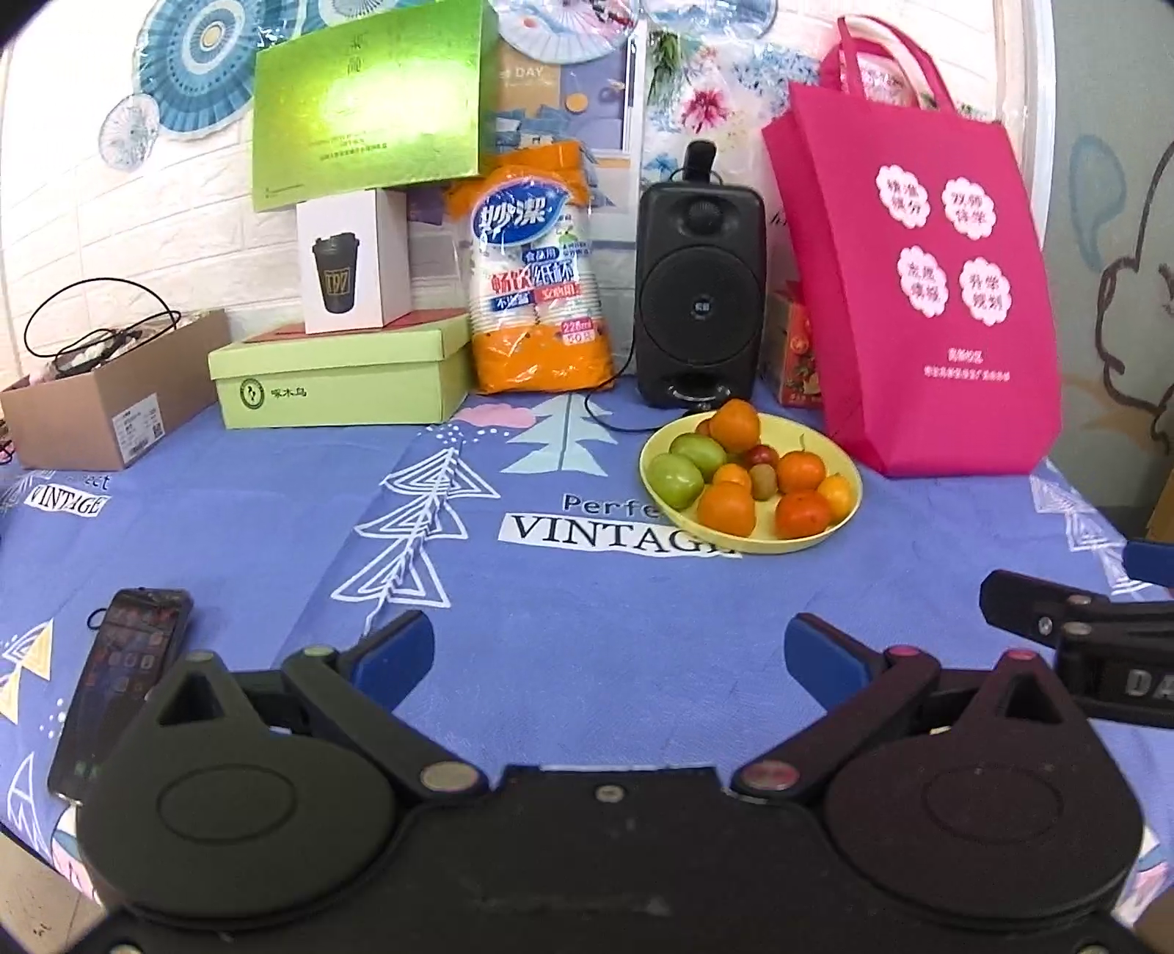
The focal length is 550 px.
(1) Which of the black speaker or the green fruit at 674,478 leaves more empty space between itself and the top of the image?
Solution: the green fruit
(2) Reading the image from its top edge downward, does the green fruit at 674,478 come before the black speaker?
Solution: no
